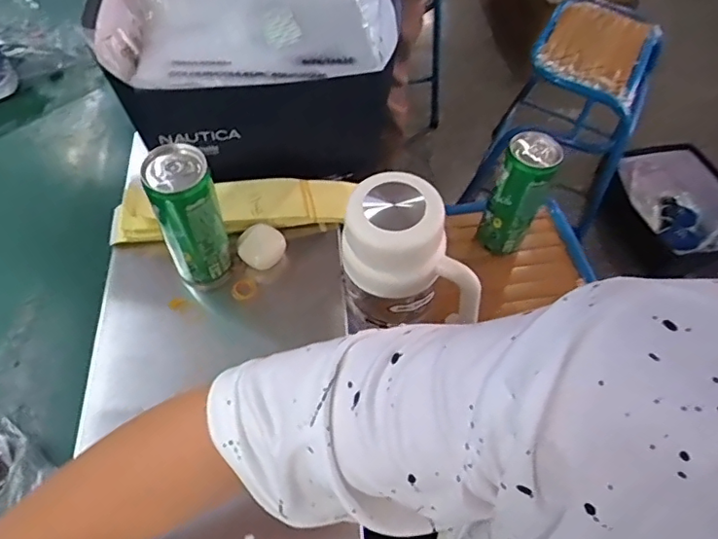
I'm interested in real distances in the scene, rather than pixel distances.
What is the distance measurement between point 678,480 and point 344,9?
0.653 meters

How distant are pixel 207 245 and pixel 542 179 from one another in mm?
333

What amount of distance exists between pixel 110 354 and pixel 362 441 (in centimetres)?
35.9

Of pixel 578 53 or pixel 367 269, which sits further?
pixel 578 53

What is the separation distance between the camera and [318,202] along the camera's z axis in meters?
0.618

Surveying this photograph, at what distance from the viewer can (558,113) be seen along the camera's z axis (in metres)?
1.381

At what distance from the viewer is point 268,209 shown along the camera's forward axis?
0.601 meters

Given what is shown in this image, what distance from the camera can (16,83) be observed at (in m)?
0.724

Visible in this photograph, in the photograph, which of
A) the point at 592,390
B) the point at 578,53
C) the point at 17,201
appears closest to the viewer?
the point at 592,390

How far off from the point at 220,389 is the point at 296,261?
297 millimetres

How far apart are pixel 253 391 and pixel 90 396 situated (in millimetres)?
286

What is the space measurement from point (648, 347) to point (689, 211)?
1324 mm

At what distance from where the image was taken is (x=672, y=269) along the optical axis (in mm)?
1320

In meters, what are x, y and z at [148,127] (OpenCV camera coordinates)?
(-0.225, -0.151, 0.596)

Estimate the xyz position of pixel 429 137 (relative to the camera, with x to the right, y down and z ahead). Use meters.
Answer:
(0.194, -0.362, 1.534)

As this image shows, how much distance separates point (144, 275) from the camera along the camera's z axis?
0.583 m

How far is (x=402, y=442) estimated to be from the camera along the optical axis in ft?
0.855

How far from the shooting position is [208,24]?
27.23 inches

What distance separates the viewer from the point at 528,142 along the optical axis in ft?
1.947

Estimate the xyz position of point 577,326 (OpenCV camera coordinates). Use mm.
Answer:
(88, 23, 225)

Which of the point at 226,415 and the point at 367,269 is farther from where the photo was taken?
the point at 367,269

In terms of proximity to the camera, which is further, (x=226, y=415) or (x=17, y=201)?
(x=17, y=201)

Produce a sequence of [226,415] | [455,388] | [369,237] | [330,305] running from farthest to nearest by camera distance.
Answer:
[330,305]
[369,237]
[226,415]
[455,388]
